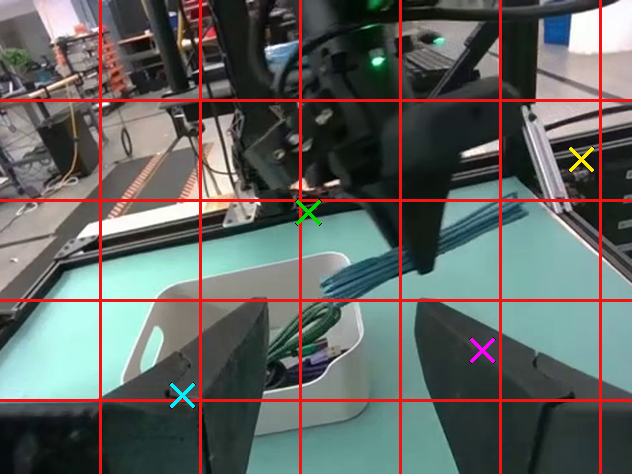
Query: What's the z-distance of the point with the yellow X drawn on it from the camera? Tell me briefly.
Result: 655 mm.
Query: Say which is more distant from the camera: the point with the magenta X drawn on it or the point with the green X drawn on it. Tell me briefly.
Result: Farther: the point with the green X drawn on it
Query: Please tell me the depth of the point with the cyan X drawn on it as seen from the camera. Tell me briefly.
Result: Close to 59 mm.
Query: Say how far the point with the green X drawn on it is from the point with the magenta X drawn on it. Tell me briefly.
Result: Straight line: 635 mm.
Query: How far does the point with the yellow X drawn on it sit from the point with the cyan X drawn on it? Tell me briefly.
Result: The distance is about 743 mm.
